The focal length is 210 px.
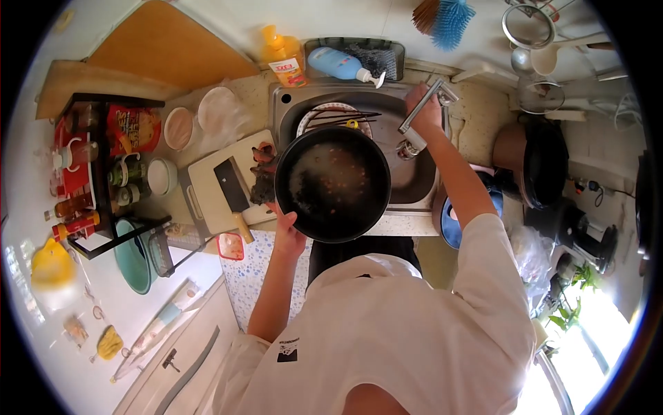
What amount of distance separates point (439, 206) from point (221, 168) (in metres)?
0.738

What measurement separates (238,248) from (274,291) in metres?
1.244

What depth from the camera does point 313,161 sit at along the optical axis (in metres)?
0.528

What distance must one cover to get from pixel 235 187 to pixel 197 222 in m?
0.247

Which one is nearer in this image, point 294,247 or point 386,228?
point 294,247

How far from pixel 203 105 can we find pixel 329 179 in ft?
1.475

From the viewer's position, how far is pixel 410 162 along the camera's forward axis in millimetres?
766

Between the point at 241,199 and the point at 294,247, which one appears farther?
the point at 241,199

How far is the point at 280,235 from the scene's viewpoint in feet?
1.395

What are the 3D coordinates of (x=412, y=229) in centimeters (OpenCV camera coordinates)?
(28.4, 8.8, 65.8)

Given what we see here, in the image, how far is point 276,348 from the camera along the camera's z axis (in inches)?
10.49

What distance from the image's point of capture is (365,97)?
4.598 feet

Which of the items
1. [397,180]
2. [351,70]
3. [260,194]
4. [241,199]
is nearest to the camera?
[351,70]

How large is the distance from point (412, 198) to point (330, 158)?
1.529 ft

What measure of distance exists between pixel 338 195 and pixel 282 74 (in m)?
0.353

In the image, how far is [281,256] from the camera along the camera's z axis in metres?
0.443

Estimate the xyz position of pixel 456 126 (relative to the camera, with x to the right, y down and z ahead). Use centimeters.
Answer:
(41.5, -24.1, 55.5)

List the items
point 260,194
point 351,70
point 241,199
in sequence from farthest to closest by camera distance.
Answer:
point 241,199 → point 260,194 → point 351,70

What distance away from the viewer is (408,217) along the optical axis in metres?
0.652

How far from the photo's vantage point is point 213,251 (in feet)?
4.608

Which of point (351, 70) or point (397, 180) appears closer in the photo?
point (351, 70)

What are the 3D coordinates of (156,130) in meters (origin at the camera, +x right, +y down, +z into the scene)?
(-0.733, -0.314, 0.665)

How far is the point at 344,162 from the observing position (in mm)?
513
